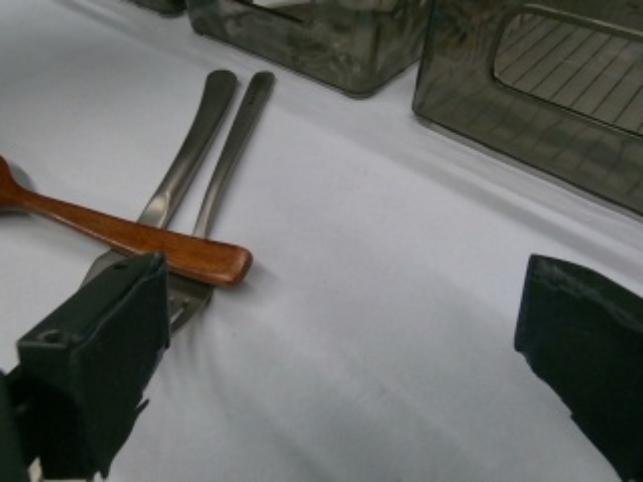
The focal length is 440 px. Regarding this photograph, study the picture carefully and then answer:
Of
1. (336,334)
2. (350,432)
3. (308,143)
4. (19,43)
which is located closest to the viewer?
(350,432)

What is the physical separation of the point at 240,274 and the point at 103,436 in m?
0.081

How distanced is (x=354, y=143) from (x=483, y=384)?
122 mm

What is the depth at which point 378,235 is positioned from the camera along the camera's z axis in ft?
0.558

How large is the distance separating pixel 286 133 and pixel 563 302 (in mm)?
160

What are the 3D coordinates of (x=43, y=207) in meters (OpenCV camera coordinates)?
(-0.110, -0.013, 0.166)

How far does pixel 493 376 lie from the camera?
13.2 centimetres

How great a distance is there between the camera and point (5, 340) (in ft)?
0.462

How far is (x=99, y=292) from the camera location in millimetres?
73

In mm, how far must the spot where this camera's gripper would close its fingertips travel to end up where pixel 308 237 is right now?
59

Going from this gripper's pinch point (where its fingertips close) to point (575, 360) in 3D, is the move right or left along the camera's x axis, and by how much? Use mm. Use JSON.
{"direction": "right", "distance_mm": 42}

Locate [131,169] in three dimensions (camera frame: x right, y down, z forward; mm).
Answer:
(-88, -33, 198)

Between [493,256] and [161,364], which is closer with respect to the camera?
[161,364]

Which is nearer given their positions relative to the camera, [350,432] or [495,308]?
[350,432]

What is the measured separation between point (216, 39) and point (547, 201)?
0.223 metres

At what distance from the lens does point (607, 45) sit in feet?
0.874

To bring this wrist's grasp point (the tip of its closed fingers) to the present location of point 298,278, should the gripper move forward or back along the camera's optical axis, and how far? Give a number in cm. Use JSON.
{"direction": "forward", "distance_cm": 4.5}

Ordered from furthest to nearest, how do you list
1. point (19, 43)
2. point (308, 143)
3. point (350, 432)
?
point (19, 43)
point (308, 143)
point (350, 432)

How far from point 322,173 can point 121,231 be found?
0.286 feet

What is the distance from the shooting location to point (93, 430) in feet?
0.202

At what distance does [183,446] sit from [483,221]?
0.132 m

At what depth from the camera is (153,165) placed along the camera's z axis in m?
0.200

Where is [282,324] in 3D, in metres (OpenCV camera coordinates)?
(-0.013, 0.028, 0.145)

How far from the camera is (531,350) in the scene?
0.303ft

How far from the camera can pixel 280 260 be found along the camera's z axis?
16.3cm

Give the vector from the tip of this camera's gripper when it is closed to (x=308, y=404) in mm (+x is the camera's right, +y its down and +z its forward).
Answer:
(-7, 41, 14)

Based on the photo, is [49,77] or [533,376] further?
[49,77]
